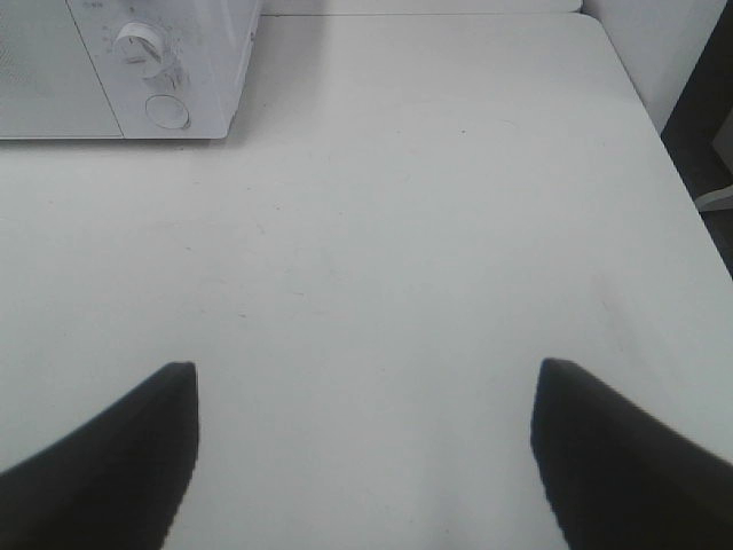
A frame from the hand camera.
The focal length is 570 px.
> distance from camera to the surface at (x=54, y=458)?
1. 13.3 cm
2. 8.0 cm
2. 8.0 cm
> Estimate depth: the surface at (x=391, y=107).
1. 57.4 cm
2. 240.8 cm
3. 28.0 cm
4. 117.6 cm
1. 57.4 cm
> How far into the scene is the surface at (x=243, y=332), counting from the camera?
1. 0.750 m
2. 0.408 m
2. 0.408 m
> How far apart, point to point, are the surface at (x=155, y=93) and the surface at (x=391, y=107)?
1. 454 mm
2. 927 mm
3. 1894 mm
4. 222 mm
4. 222 mm
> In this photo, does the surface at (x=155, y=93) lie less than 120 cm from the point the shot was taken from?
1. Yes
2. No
1. Yes
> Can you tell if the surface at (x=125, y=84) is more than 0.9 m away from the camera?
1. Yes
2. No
2. No
